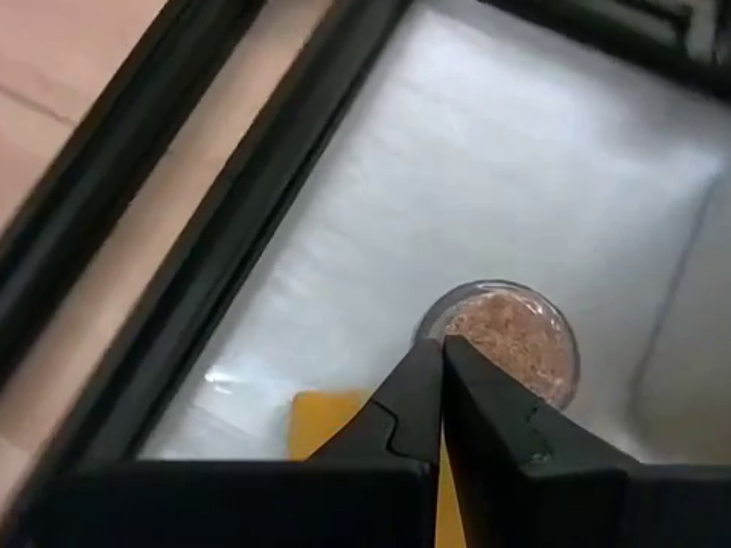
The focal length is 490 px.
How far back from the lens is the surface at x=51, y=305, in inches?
6.9in.
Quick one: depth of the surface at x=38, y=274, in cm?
The surface at x=38, y=274 sits about 17.1cm away.
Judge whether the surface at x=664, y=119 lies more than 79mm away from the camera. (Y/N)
Y.
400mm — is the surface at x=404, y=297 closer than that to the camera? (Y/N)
Y.
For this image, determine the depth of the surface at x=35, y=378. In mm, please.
It's roughly 174mm from the lens.
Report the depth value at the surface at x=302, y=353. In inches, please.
It's about 6.7in away.
